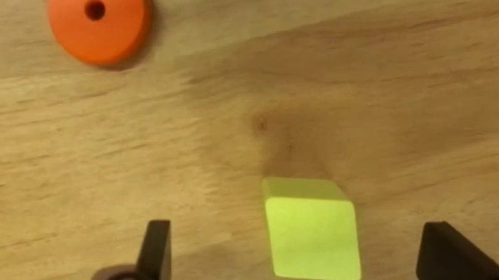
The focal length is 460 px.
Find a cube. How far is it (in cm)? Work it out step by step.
Location: (316, 239)
Edges: (269, 232), (356, 227)
Apparent size = sqrt((356 - 269)**2 + (232 - 227)**2) = 87 px
Physical size ~ 2.8 cm
Depth = focal length * physical size / apparent size = 460 * 2.8 / 87 = 14.8 cm
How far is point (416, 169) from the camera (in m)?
0.18
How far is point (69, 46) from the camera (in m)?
0.17
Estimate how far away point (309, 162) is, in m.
0.18
